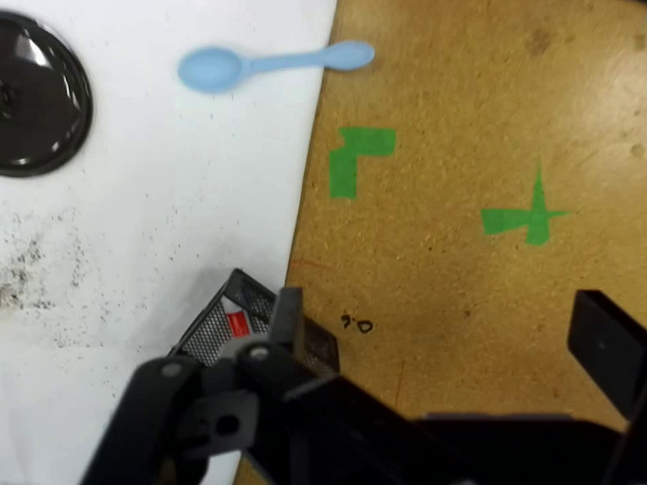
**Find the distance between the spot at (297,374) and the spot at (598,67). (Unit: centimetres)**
39.2 cm

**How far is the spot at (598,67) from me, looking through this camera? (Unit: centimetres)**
38.2 cm

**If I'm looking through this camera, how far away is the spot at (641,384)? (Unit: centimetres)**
12.0 cm

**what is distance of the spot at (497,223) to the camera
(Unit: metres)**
0.415 m

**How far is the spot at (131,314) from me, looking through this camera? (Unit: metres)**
0.429 m

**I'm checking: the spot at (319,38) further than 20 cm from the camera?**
Yes

